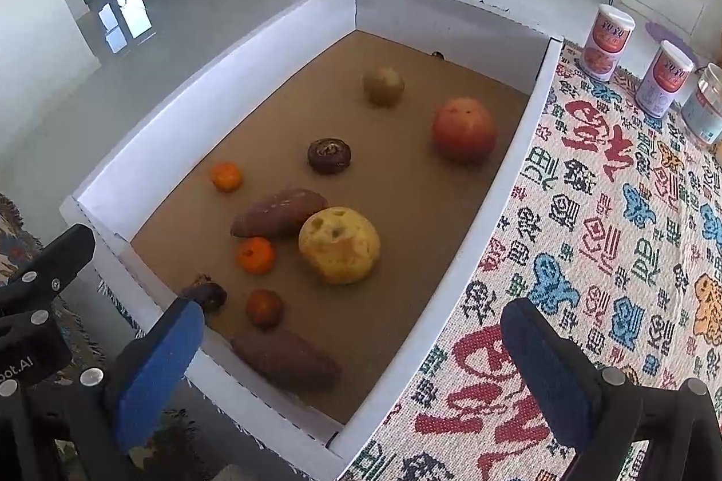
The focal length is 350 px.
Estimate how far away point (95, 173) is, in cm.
24.2
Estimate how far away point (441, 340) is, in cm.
25.8
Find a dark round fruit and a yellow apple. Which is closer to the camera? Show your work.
Dark round fruit: pixel (329, 155), depth ≈ 32.9 cm
Yellow apple: pixel (339, 245), depth ≈ 24.5 cm
Depths: 24.5 < 32.9
Closer to the camera: yellow apple
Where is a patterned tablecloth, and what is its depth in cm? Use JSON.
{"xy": [631, 241], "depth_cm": 29.8}
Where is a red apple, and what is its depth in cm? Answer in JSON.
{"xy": [463, 129], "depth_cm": 30.8}
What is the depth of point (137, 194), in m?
0.290
